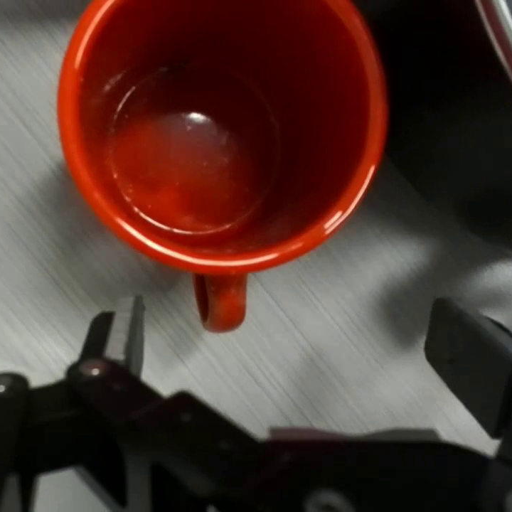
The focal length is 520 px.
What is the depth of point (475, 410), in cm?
13.7
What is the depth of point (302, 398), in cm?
23.7
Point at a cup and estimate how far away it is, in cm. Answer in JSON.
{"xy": [222, 109], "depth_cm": 22.6}
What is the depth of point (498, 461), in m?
0.083
